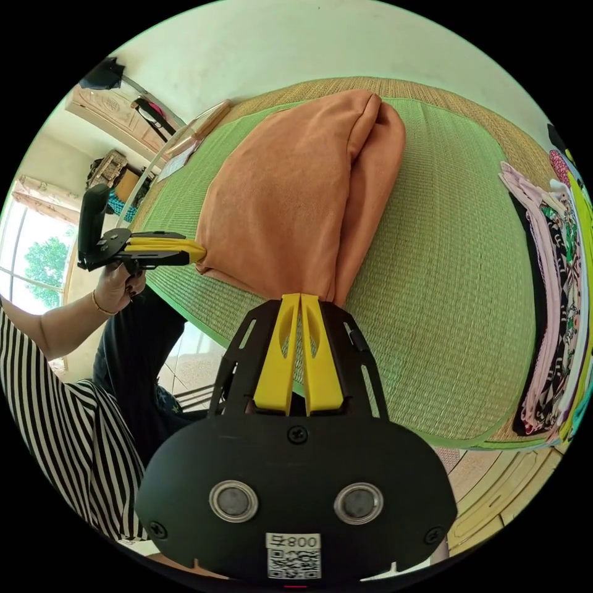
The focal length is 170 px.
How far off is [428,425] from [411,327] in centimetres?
12.0

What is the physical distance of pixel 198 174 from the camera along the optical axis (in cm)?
42.5

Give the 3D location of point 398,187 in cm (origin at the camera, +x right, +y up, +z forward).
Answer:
(14.5, 16.3, 19.5)

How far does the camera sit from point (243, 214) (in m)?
0.192

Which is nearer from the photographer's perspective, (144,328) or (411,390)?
(411,390)

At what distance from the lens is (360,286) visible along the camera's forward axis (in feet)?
0.638

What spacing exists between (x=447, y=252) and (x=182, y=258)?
0.336 meters

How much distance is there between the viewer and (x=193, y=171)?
0.451m

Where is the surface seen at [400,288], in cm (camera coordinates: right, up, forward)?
(11.5, 1.3, 17.7)

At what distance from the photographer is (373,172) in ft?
0.513

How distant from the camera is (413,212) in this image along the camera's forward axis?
0.183 metres

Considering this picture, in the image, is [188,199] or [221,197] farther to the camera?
[188,199]

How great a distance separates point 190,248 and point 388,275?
0.825 feet

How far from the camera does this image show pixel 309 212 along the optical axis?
16.5cm

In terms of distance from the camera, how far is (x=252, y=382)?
0.065 m

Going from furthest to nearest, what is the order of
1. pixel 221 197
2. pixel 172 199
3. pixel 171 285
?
pixel 172 199 → pixel 171 285 → pixel 221 197

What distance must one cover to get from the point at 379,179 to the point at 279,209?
0.118m

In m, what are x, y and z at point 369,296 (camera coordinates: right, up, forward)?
(0.080, 0.004, 0.188)

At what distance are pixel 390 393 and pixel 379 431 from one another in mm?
143

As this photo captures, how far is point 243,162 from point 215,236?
12.4 cm

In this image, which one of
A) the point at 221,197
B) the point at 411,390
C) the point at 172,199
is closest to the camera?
the point at 411,390

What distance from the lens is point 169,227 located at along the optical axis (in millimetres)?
406
